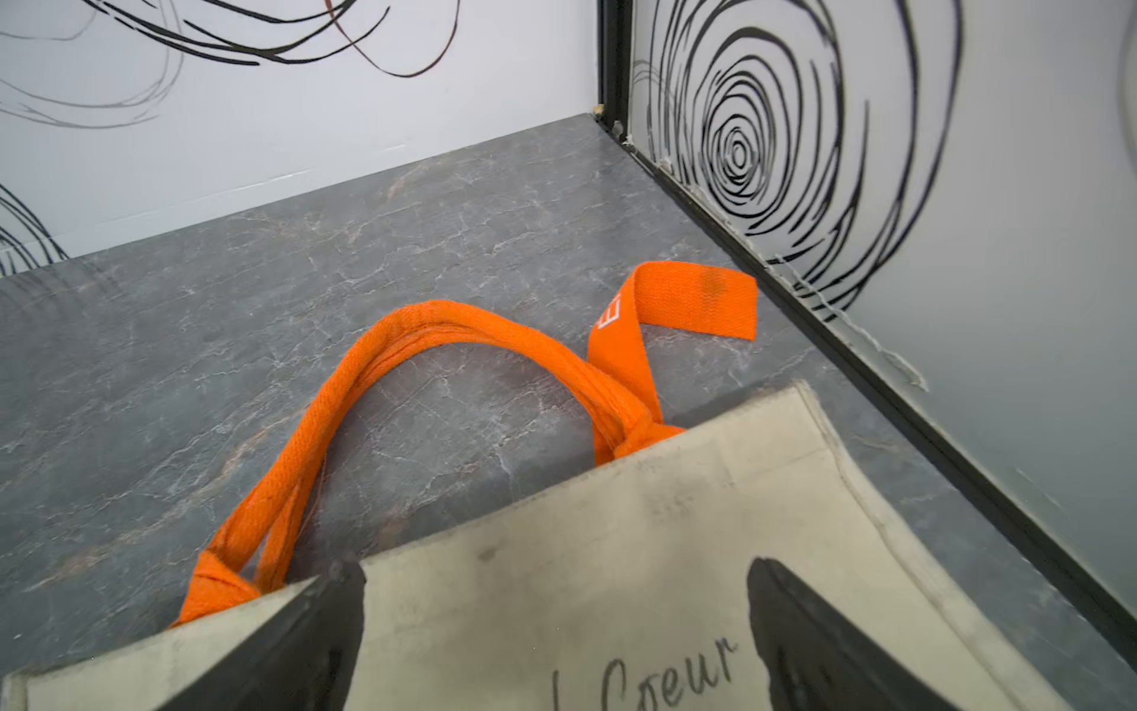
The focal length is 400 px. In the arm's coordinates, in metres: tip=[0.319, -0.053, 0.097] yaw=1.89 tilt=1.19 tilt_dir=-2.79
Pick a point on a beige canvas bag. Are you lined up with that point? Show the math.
Beige canvas bag: at (616, 522)
Going straight down, the gripper lands at: (575, 635)
Gap right in the picture ~ 0.018 m
Gap up in the picture ~ 0.034 m
Picture right, in the arm's axes = (cos(yaw), sin(yaw)) = (cos(1.89), sin(1.89)) = (-0.314, 0.949)
Picture up, in the arm's axes = (-sin(yaw), cos(yaw)) = (-0.949, -0.314)
Move = gap right * picture right + gap up * picture up = 0.018 * (-0.314, 0.949) + 0.034 * (-0.949, -0.314) = (-0.038, 0.006) m
Goal = tip + move = (0.319, -0.053) + (-0.038, 0.006) = (0.281, -0.047) m
Distance to move = sqrt((-0.038)**2 + 0.006**2) = 0.038 m
Lined up (within 0.02 m)? 0.038 >= 0.02, so no
